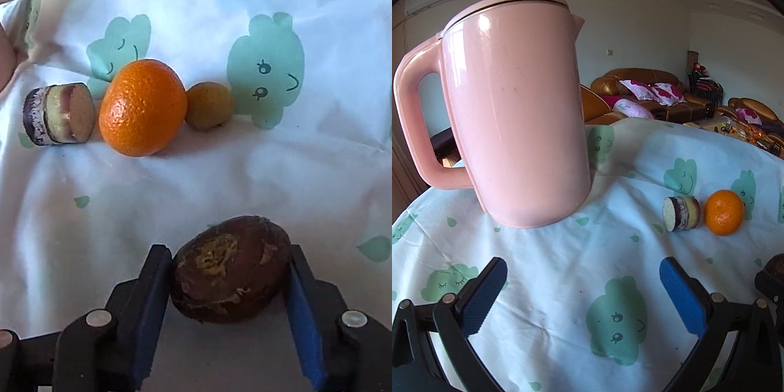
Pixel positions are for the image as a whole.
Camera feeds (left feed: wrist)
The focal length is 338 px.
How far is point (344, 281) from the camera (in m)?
0.116
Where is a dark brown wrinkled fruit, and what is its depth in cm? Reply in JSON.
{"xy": [230, 269], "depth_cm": 9.8}
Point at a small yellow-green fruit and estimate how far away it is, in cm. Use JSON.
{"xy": [209, 105], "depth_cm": 16.8}
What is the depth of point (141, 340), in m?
0.072
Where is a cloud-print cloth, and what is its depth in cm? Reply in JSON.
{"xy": [327, 162], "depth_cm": 15.3}
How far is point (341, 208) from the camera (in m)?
0.134
